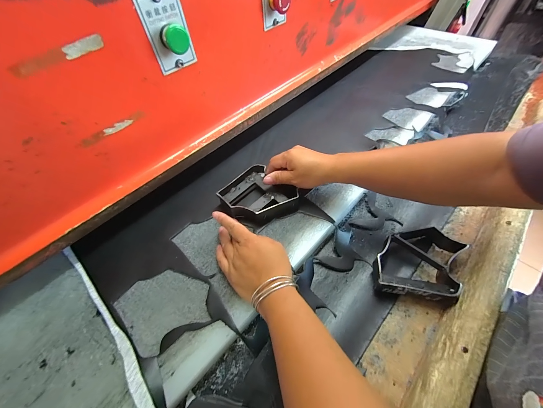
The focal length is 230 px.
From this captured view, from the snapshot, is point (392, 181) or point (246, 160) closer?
point (392, 181)

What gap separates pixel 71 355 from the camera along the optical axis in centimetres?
29.7

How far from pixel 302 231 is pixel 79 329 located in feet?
1.15

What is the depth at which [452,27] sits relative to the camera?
1102mm

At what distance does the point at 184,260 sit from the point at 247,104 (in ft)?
1.11

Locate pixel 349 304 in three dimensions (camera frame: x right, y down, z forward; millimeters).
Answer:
(118, 153, 349)

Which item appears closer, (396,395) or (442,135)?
(396,395)

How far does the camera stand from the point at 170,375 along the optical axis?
0.28m

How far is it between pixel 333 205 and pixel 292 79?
1.056 ft

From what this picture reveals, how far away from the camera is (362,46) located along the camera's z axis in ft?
2.18

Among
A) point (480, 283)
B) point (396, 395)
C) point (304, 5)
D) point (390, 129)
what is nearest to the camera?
point (396, 395)

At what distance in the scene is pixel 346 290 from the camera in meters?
0.36

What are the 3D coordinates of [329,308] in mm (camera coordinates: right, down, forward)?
(88, 158, 350)

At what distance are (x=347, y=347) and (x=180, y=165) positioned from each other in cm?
39.2

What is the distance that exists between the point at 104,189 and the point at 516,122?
89.8 centimetres

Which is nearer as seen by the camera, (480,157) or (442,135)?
(480,157)

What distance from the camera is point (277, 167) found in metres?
0.41

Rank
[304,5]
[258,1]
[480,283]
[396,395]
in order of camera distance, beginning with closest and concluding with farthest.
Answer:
[396,395]
[480,283]
[258,1]
[304,5]

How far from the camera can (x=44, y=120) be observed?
27.0cm

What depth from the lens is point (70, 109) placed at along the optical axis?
0.927 feet

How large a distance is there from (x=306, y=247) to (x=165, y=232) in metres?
0.24

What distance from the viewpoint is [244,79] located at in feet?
1.51

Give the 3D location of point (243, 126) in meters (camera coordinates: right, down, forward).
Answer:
(-0.059, -0.164, 0.484)
